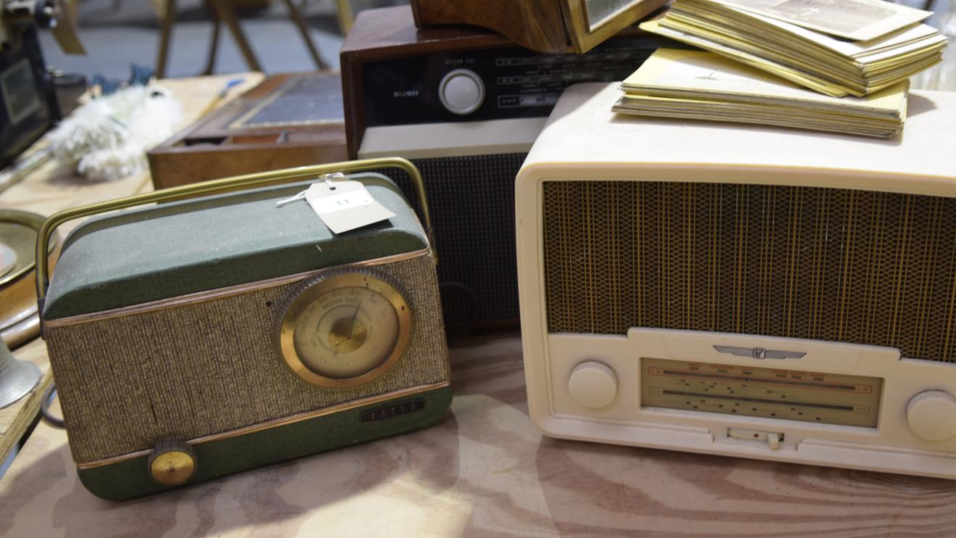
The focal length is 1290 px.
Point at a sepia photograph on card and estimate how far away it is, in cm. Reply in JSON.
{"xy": [795, 2], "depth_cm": 95.6}
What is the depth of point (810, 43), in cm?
89.5
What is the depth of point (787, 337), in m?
0.855
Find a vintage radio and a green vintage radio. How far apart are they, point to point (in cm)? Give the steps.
Vintage radio: pixel (781, 284), depth ≈ 84.4 cm
Green vintage radio: pixel (240, 327), depth ≈ 85.6 cm
Gap across the image ≈ 35.8 cm
Depth gap = 85.6 - 84.4 = 1.2 cm
Total distance = √(gap across the image² + depth gap²) = √(35.8² + 1.2²) = 35.8 cm
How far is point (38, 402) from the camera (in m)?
0.966
